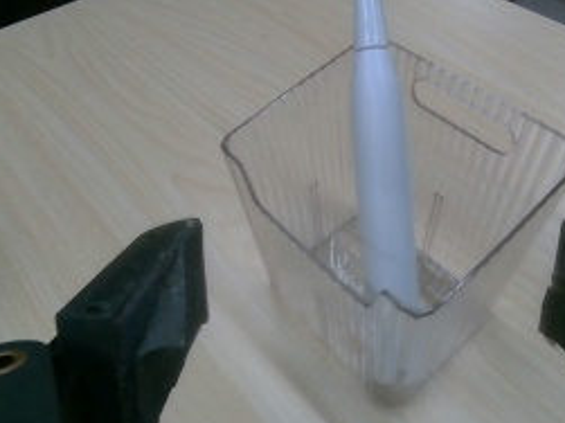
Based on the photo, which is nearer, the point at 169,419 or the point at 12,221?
the point at 169,419

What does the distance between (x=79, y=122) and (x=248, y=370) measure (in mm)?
243

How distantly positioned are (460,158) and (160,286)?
17.2 cm

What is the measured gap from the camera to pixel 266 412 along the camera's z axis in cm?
23.4

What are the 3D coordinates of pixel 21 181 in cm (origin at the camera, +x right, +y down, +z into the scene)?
(-17.6, -2.1, 35.1)

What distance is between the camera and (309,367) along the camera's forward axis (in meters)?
0.244

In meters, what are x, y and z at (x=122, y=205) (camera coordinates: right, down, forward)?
(-0.102, -0.004, 0.327)

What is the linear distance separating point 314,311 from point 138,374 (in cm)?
16.3

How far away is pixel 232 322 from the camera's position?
10.46 inches

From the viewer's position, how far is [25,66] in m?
0.443

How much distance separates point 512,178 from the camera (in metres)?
0.194

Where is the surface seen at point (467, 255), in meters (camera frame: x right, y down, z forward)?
(0.096, 0.023, 0.245)

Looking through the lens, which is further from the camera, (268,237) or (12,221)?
(12,221)

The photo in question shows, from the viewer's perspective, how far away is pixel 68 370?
6.9 centimetres

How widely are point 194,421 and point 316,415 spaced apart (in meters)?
0.057

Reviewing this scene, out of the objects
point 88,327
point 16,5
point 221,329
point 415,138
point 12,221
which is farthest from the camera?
point 16,5

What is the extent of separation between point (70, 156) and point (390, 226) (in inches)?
10.02

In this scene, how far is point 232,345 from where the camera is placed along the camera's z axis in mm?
257

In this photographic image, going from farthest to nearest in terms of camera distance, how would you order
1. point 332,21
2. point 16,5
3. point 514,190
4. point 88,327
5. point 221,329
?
point 16,5, point 332,21, point 221,329, point 514,190, point 88,327

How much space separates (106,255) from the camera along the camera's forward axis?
0.303 m

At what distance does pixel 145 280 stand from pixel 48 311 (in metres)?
0.238

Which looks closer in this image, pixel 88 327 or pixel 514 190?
pixel 88 327

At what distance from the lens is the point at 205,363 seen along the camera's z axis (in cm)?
25.3
